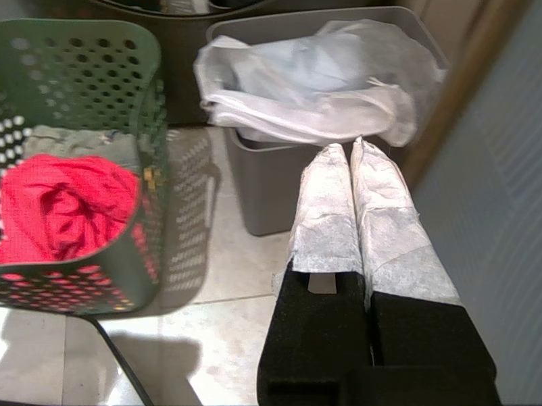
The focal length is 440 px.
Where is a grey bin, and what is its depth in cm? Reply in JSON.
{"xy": [267, 164], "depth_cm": 59.6}
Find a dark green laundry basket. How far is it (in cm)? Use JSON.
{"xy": [57, 73], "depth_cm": 69.5}
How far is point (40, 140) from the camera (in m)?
0.707
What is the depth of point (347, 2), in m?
0.731
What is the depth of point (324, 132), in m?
0.533
